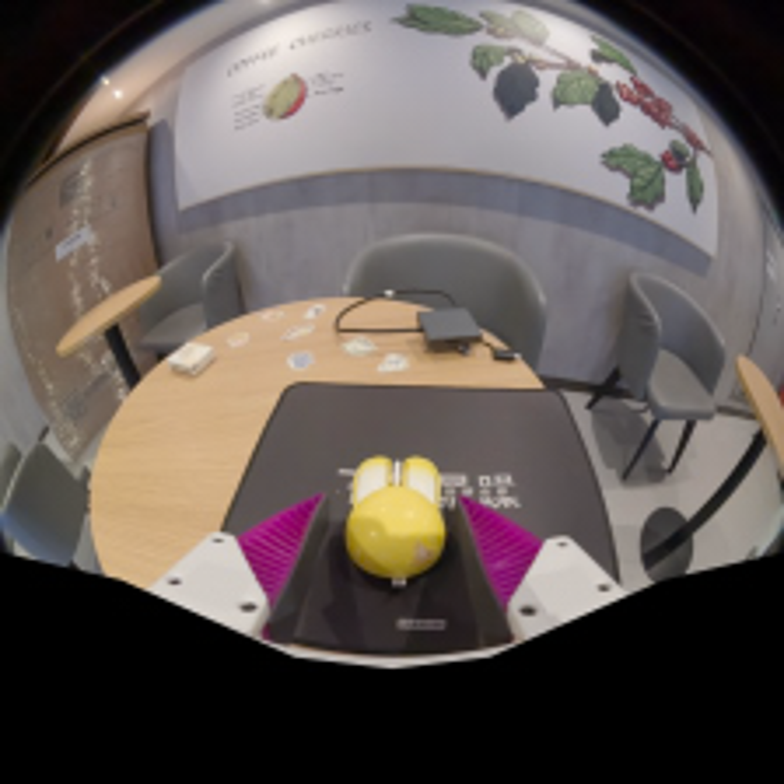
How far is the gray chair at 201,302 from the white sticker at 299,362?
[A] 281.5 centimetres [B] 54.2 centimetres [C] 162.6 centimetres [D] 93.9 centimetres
[C] 162.6 centimetres
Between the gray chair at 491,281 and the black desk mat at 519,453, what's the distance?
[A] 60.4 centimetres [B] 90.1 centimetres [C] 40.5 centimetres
[B] 90.1 centimetres
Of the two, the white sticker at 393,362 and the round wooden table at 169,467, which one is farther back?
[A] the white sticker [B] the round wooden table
[A] the white sticker
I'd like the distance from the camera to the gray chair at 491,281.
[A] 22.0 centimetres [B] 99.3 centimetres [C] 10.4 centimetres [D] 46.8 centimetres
[B] 99.3 centimetres
